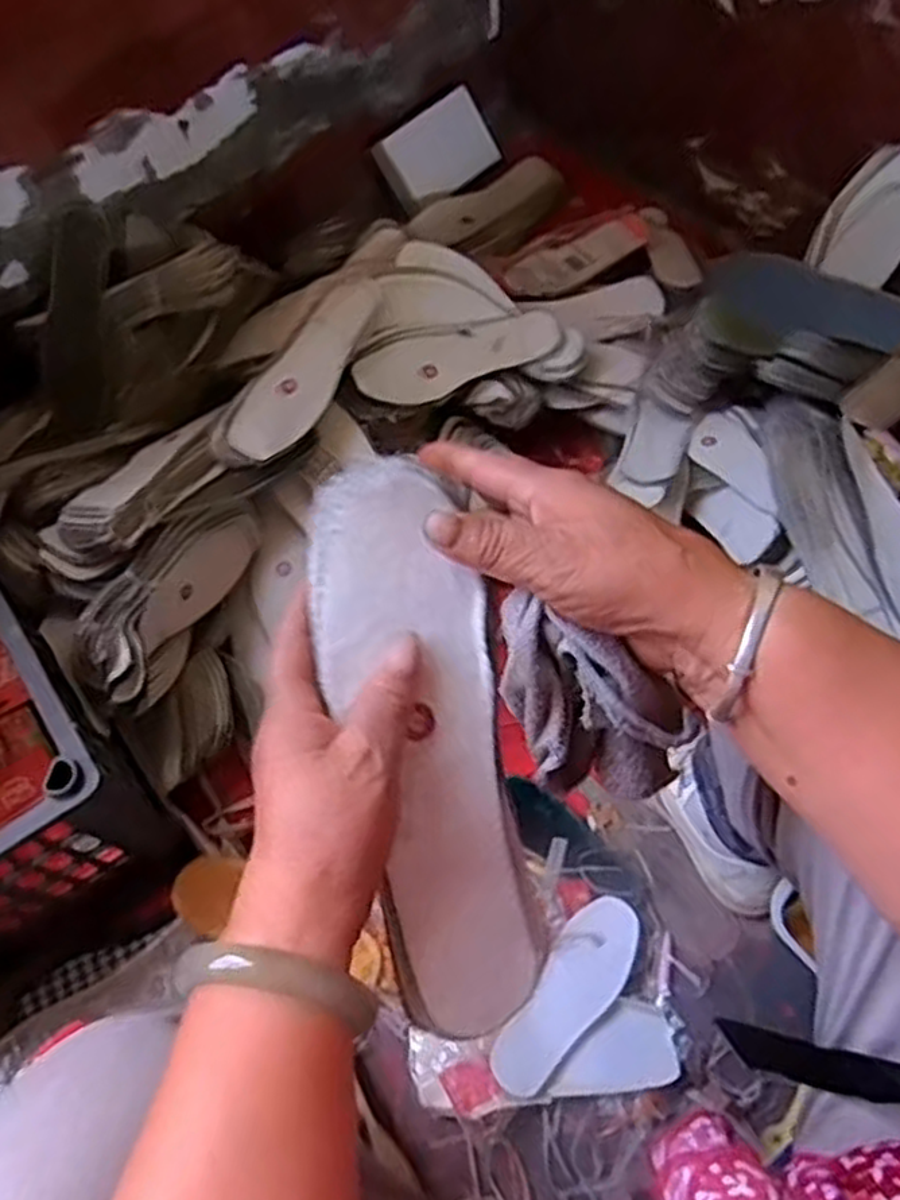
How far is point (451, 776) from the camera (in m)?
0.35
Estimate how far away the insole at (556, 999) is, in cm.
74.1
